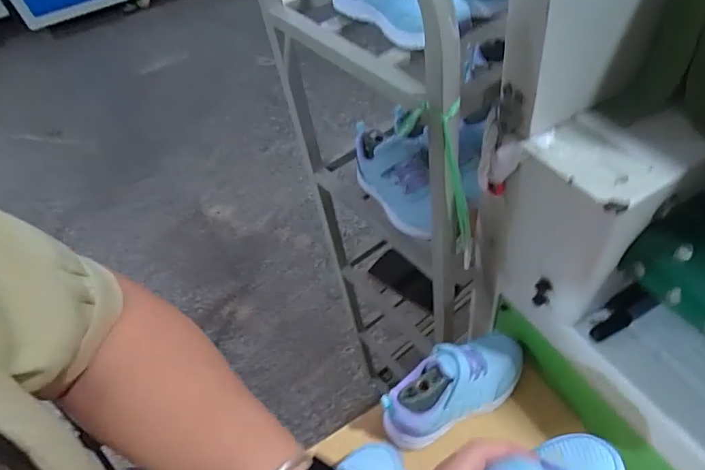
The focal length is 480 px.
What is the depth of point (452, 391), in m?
0.503
